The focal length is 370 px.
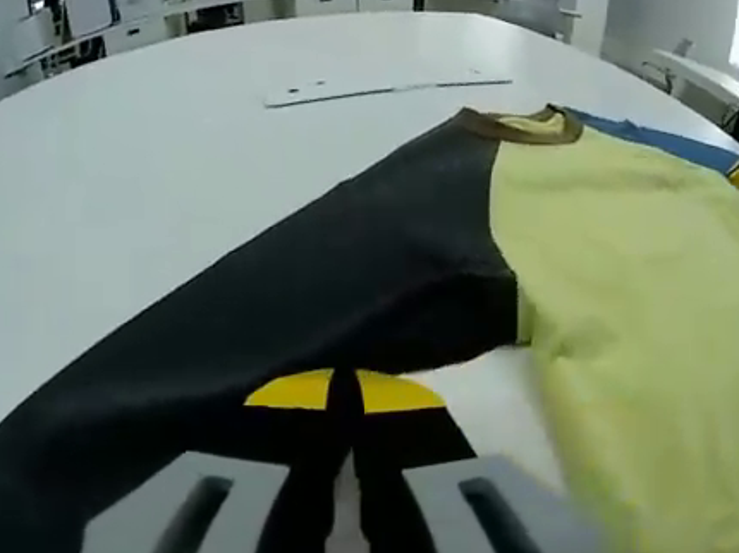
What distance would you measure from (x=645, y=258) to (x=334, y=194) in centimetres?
19.4

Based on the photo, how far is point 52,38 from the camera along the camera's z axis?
3.721 ft

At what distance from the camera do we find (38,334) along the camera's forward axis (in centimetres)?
12.7

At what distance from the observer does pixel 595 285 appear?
0.157 metres

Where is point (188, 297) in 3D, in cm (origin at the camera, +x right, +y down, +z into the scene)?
(-8.3, 1.2, 15.2)

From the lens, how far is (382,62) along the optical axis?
1.332 feet

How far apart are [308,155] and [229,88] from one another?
19.9 centimetres

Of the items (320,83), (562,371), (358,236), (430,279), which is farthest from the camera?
(320,83)

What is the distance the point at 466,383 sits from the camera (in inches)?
5.22

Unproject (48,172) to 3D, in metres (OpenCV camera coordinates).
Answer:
(-0.301, -0.084, 0.231)

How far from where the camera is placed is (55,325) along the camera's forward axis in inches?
5.24

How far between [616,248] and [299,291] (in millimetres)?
176

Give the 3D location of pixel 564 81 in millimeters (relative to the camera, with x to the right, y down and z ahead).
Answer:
(287, -262, 407)

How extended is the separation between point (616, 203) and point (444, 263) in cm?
14.7

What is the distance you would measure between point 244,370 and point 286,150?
0.566 ft

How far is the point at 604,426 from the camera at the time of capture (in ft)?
0.373

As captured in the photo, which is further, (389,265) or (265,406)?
(389,265)

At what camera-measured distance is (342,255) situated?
17.2 cm

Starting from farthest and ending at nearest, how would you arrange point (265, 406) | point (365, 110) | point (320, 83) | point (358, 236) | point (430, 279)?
point (320, 83) > point (365, 110) > point (358, 236) > point (430, 279) > point (265, 406)

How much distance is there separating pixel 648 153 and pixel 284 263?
1.098ft

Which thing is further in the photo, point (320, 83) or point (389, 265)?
point (320, 83)

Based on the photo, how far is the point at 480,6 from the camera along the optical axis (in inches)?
88.19

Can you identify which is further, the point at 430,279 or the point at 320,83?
the point at 320,83
